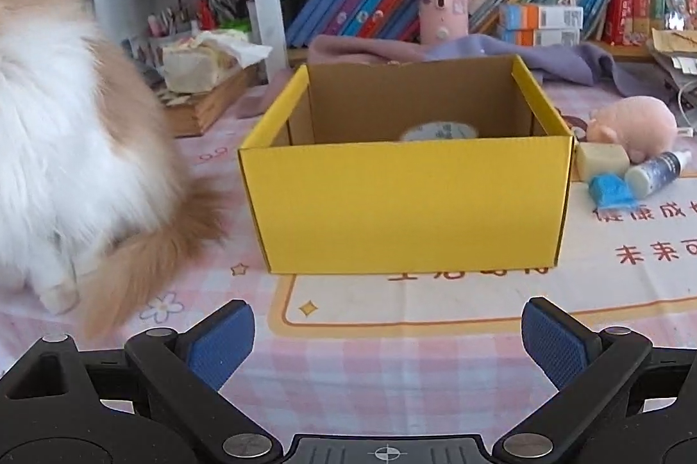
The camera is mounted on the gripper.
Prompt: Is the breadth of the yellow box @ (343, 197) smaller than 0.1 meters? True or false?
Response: false

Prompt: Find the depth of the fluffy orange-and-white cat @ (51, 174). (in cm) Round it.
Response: around 28 centimeters

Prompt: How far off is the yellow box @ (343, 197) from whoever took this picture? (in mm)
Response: around 349 millimeters

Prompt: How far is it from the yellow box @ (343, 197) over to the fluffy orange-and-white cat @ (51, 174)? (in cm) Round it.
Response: around 22 centimeters

